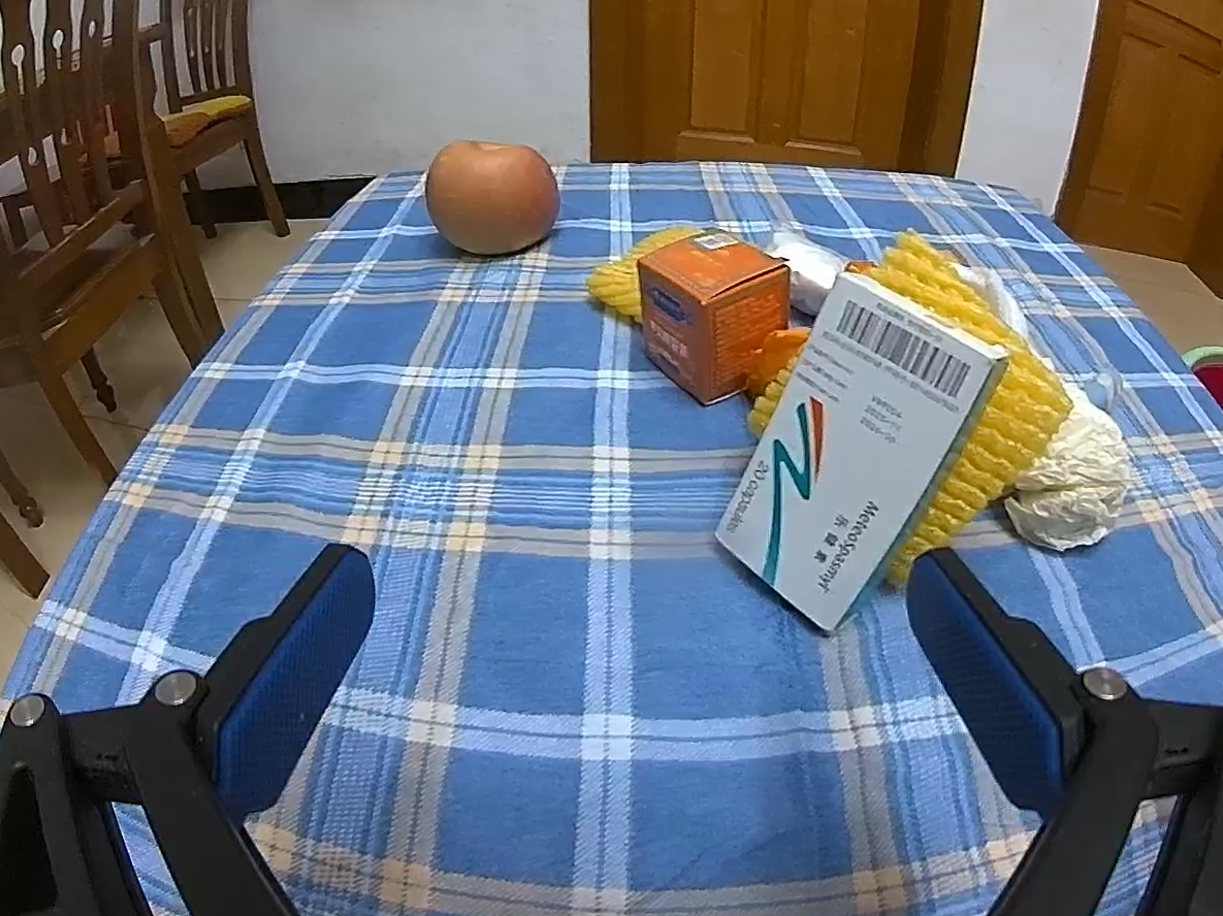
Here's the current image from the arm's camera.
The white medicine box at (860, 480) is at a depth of 15.6 cm.
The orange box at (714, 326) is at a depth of 22.9 cm.
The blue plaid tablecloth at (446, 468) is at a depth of 22.2 cm.
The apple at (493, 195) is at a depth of 32.1 cm.
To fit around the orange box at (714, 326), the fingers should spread 5.9 cm.
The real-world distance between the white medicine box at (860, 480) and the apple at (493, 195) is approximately 24.6 cm.
